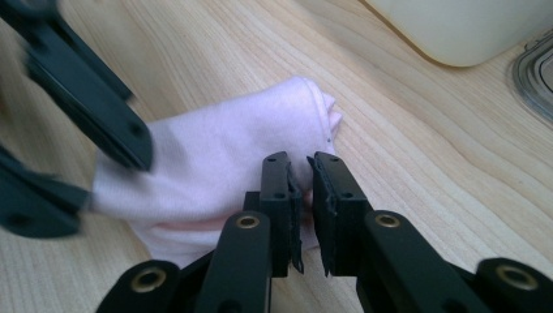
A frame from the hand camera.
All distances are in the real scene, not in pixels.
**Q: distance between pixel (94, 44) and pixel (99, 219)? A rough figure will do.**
Around 10 cm, point to point.

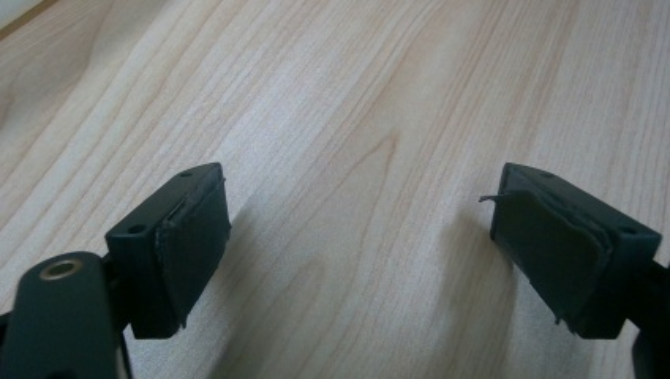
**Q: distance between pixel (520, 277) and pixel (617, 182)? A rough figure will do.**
Around 5 cm, point to point.

